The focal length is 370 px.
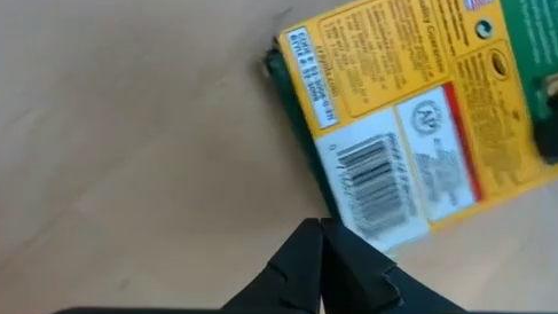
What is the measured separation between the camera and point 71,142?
90 mm

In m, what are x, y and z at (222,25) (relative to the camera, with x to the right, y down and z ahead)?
(-0.015, -0.034, 0.098)

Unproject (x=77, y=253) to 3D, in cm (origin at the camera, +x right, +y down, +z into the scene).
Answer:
(-5.2, 2.5, 9.5)

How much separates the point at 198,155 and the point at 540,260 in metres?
0.171

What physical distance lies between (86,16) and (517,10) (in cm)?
11.0

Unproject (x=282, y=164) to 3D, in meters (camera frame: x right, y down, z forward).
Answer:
(0.001, 0.002, 0.112)

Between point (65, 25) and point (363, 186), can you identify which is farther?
point (363, 186)

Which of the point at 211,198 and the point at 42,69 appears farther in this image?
the point at 211,198

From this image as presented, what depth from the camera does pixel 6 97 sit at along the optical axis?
8.3 centimetres

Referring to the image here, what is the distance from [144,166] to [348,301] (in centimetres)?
6.1

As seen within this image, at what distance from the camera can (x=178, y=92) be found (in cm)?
9.7

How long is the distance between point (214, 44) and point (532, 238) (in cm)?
16.5

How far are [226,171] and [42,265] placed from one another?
0.052 m

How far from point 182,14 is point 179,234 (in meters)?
0.058

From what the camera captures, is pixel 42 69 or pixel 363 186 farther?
pixel 363 186

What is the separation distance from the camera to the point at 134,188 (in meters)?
0.097

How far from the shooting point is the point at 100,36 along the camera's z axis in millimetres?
88

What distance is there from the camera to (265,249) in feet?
0.378

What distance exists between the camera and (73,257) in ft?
0.310

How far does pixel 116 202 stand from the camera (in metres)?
0.096

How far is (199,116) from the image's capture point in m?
0.100
